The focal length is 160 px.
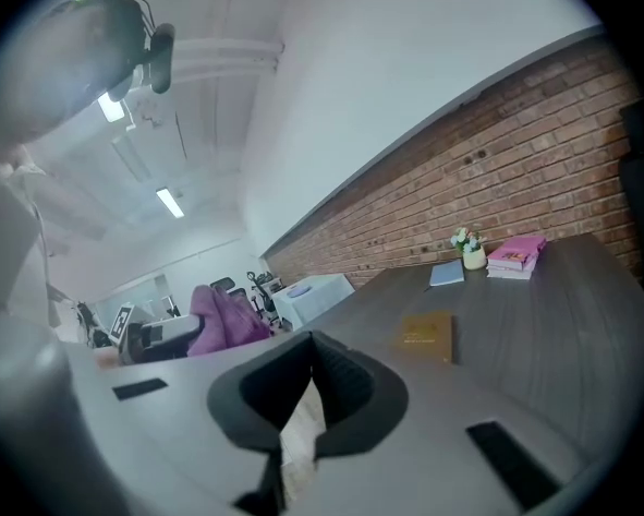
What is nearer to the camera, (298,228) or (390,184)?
(390,184)

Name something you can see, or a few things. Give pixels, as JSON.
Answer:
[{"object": "small flower pot", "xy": [470, 251]}]

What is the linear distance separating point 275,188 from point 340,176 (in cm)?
112.7

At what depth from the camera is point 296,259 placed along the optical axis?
2461mm

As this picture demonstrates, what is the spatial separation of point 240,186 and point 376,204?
3.31 metres

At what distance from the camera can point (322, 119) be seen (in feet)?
2.96

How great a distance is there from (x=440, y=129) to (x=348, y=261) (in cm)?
119.2

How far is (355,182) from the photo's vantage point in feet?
3.60

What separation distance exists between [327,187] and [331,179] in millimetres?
75

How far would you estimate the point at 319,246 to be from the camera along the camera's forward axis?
1.81 m

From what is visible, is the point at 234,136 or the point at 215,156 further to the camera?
the point at 215,156

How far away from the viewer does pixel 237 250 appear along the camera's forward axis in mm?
3897

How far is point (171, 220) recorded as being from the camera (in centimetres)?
317.9

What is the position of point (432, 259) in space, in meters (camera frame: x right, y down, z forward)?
(0.647, 0.010, 0.874)

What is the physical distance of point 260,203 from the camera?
2.45m

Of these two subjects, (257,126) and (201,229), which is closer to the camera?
(257,126)

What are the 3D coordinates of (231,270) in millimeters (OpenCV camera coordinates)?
(-2265, 315, 3771)

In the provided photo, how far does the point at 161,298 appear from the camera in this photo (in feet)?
9.69
